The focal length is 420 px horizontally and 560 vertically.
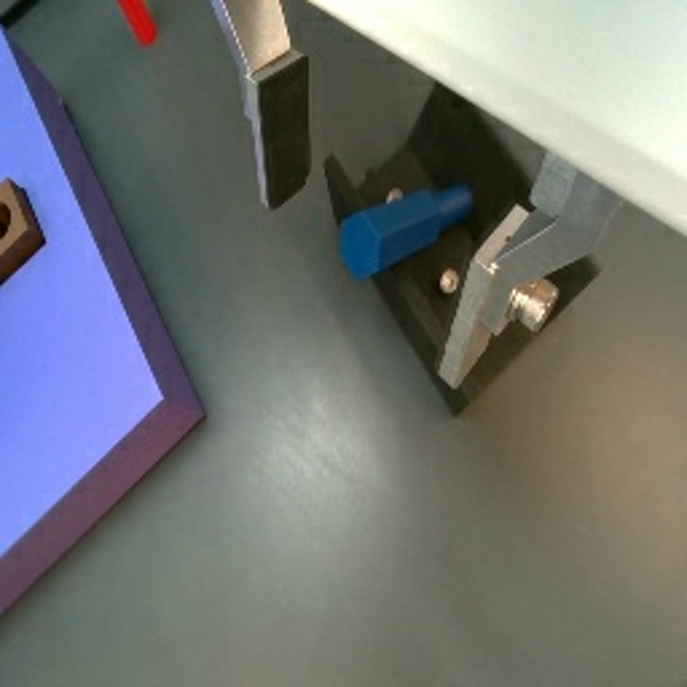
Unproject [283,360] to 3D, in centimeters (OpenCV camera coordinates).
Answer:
(-3.2, 0.7, 25.8)

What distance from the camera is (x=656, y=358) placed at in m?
0.232

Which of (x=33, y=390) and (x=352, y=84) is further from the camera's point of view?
(x=352, y=84)

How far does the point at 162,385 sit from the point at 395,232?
0.129 m

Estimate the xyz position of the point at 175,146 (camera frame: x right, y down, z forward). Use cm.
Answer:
(-11.3, -10.7, 29.6)

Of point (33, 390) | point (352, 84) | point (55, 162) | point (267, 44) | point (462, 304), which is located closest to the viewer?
point (462, 304)

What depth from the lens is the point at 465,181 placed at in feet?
0.801

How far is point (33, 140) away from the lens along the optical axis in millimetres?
245

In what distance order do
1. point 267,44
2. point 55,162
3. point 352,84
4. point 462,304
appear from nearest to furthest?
1. point 462,304
2. point 267,44
3. point 55,162
4. point 352,84

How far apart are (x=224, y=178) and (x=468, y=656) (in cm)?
26.2

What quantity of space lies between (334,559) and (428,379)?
0.305ft

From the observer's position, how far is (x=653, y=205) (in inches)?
2.45

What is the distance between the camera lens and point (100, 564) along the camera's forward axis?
24.8 centimetres

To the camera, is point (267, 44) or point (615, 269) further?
point (615, 269)

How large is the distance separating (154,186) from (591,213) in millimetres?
281

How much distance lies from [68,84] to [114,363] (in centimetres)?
21.2

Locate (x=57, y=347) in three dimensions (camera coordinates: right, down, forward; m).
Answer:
(-0.146, 0.000, 0.218)

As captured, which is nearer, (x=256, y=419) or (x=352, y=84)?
(x=256, y=419)

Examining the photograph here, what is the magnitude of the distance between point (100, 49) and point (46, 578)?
286 mm

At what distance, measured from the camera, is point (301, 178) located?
6.63 inches

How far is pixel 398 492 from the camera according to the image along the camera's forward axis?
235 millimetres

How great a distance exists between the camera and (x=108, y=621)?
24.1 centimetres

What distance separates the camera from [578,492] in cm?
22.4
